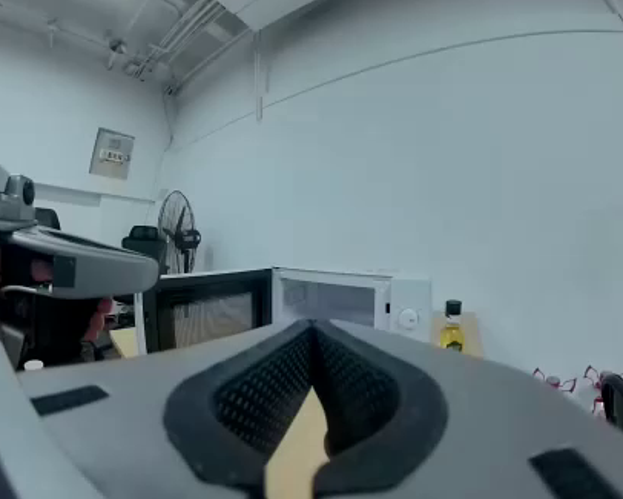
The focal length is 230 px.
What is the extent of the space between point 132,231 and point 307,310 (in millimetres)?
2397

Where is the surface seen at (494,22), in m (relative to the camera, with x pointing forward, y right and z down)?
(0.652, 1.002, -1.148)

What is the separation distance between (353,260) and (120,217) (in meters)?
2.56

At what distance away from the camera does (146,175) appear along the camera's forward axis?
2.30 m

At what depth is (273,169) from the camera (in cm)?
146.3

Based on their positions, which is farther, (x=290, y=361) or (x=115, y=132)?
(x=115, y=132)

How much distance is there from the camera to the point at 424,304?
445 mm

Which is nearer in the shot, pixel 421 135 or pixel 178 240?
pixel 421 135

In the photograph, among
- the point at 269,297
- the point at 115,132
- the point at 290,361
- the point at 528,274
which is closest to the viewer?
the point at 290,361

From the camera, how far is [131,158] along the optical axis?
211.9cm

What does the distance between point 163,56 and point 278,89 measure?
5.245ft

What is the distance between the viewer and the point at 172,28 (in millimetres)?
1336

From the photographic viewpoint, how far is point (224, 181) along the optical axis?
1.76 metres

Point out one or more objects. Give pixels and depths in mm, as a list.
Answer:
- microwave (341,297): 869 mm

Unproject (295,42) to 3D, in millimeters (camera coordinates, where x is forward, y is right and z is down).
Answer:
(1339, -137, -1579)

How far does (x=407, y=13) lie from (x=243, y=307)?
5.812ft

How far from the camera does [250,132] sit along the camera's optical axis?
158.1 cm

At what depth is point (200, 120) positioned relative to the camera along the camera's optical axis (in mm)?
1999
